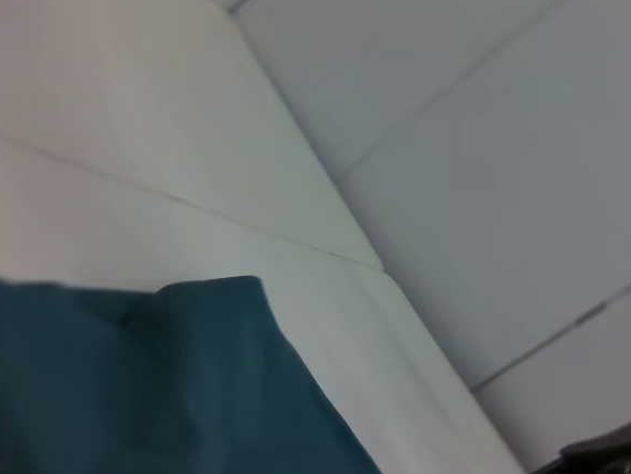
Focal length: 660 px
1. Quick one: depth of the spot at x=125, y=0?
790 mm
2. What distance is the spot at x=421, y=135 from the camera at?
1018 mm
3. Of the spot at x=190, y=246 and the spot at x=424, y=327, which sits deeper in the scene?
the spot at x=424, y=327
